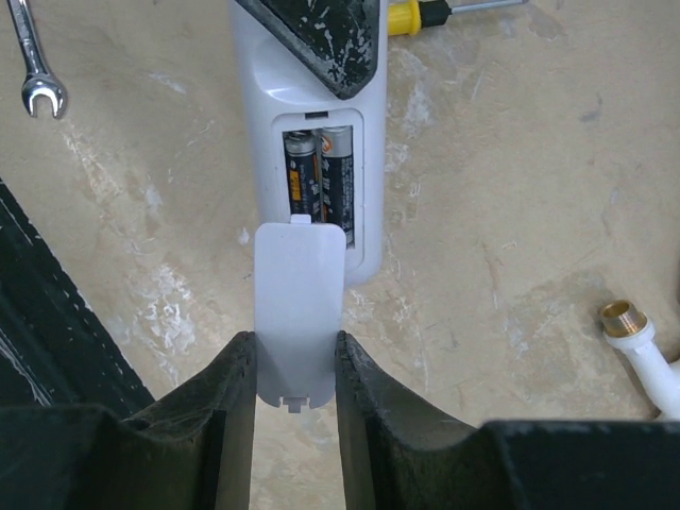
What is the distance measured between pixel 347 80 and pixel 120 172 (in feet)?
0.662

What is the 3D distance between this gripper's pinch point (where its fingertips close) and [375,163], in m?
0.063

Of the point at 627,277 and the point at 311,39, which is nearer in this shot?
the point at 311,39

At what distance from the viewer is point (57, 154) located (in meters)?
0.266

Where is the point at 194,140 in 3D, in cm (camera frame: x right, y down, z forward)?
(-8.8, -6.9, 27.4)

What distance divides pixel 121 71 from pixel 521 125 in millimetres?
244

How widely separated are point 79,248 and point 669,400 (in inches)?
15.30

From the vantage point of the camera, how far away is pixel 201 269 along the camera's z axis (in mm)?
286

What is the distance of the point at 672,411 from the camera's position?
1.026ft

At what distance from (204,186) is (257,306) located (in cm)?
16.2

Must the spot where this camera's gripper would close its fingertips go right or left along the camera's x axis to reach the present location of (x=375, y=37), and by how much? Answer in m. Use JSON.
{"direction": "right", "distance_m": 0.022}

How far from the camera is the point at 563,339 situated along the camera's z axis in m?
0.319

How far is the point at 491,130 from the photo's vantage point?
292 mm

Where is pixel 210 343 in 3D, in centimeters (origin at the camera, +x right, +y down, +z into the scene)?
(-8.4, 5.8, 29.4)

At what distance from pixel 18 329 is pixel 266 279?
23.7cm

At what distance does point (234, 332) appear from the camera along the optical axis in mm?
294

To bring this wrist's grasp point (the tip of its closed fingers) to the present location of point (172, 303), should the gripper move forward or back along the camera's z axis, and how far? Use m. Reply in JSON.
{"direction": "forward", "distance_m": 0.140}

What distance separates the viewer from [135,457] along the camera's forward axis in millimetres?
41

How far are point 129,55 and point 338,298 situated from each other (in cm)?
21.8

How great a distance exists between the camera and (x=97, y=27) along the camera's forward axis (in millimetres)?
258

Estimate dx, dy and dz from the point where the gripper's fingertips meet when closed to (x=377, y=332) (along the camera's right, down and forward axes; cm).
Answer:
(3.8, 2.2, 15.7)

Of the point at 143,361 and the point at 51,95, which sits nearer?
the point at 51,95

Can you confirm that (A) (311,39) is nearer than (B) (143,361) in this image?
Yes

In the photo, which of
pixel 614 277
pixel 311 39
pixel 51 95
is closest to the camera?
pixel 311 39

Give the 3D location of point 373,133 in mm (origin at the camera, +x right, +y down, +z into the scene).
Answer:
(10, -37, 142)

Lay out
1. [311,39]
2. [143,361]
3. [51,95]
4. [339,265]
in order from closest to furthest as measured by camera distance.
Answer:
[311,39], [339,265], [51,95], [143,361]

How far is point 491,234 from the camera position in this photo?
302 millimetres
